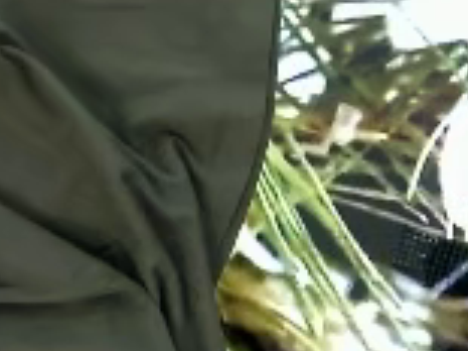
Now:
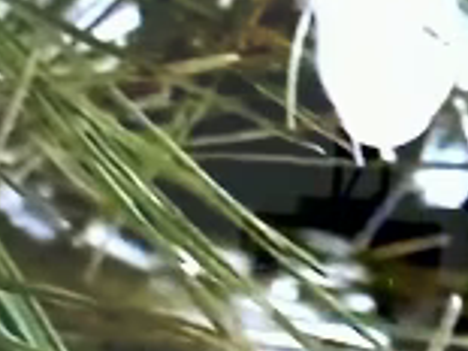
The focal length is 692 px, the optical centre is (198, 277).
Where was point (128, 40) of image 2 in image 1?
[309, 100]
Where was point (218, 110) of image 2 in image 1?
[360, 170]
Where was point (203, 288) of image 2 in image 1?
[308, 297]
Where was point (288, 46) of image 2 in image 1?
[424, 141]
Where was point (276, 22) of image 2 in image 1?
[420, 122]
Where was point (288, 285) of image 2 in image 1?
[371, 310]
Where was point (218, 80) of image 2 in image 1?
[367, 148]
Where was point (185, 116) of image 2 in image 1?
[335, 167]
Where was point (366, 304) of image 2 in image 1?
[424, 338]
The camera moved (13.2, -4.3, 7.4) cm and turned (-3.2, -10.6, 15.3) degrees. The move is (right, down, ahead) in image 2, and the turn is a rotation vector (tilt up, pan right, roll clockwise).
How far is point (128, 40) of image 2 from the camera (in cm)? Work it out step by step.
Same point in image 1: (309, 100)
Lens distortion: small
Corrected for the turn = (309, 100) rotated by (3.2, 10.6, -15.3) degrees = (387, 8)
Shift in x = 387 - 128 = 259 px
Pixels from centre = 387 - 198 = 189 px
Depth = (focal length * move right - pixels from centre * move ahead) / shift = (692 * 13.2 - 189 * 7.4) / 259 = (9134.4 - 1398.6) / 259 = 7735.8 / 259 = 29.9 cm
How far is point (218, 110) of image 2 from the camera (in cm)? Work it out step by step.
Same point in image 1: (360, 170)
Lens distortion: small
Corrected for the turn = (360, 170) rotated by (3.2, 10.6, -15.3) degrees = (461, 63)
Shift in x = 461 - 218 = 243 px
Pixels from centre = 461 - 198 = 263 px
Depth = (focal length * move right - pixels from centre * move ahead) / shift = (692 * 13.2 - 263 * 7.4) / 243 = (9134.4 - 1946.2) / 243 = 7188.2 / 243 = 29.6 cm
